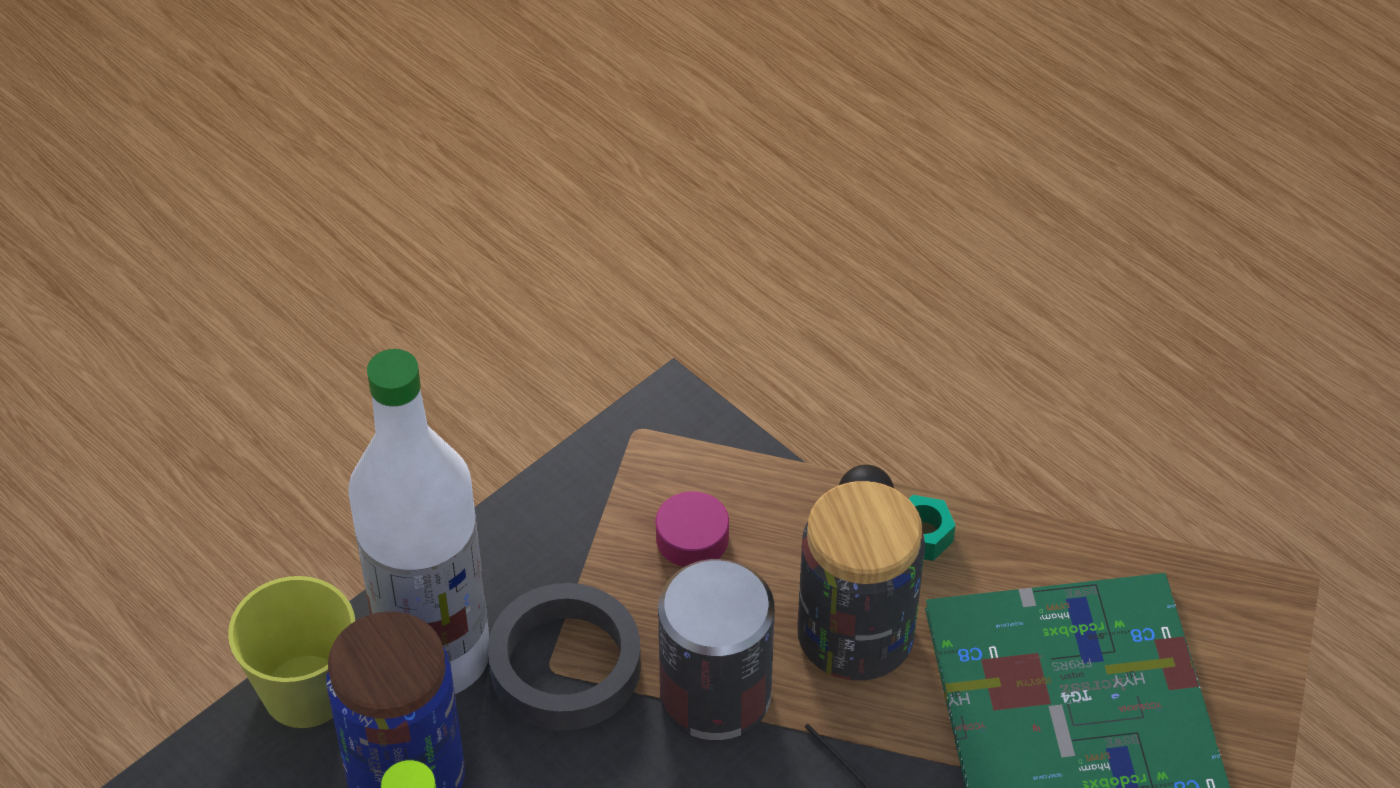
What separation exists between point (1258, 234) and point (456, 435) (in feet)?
3.270

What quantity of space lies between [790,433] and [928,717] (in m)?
1.216

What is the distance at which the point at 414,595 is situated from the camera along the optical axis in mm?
1614

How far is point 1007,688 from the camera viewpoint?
5.580 feet

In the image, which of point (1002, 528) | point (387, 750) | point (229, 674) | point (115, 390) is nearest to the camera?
point (387, 750)

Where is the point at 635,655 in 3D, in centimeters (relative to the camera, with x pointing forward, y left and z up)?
(170.1, 4.3, -17.3)

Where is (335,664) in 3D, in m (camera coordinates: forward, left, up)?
(1.557, 0.221, -0.164)

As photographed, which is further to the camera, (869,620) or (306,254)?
(306,254)

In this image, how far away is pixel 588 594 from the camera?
5.681 feet

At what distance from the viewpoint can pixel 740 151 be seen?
317.9 centimetres

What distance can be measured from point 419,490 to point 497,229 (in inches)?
61.76

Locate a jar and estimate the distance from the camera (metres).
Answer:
[394, 700], 1.541 metres

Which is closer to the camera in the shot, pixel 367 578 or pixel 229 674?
pixel 367 578

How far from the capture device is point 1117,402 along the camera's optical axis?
2930 millimetres

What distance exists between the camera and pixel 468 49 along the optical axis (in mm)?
3292

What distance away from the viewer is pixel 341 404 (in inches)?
115.28

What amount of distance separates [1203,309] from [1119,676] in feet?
4.522

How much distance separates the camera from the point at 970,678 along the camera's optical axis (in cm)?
170.6
